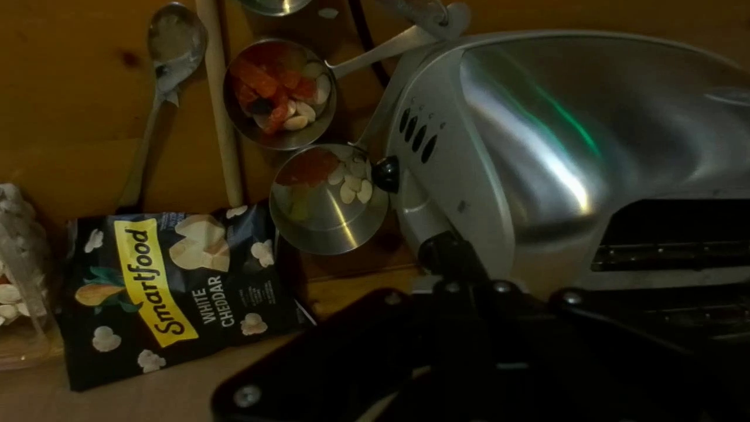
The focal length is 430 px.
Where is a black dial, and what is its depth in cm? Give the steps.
Position in the image: (385, 174)
Endpoints: (385, 157), (385, 191)
Apparent size = 191 − 157 = 34 px
Real size ≈ 2.1 cm
Distance = focal length × real size ÷ apparent size = 430 × 2.1 ÷ 34 = 26.6 cm
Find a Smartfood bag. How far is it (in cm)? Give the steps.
Position in the image: (169, 293)
Endpoints: (56, 311), (277, 250)
Apparent size = √((277 − 56)² + (311 − 250)²) = 229 px
Real size ≈ 16.1 cm
Distance = focal length × real size ÷ apparent size = 430 × 16.1 ÷ 229 = 30.2 cm
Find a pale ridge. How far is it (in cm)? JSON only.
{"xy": [423, 213], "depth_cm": 25.6}
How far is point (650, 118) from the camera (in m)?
0.191
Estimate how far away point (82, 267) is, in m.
0.308
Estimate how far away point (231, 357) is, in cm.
32.8
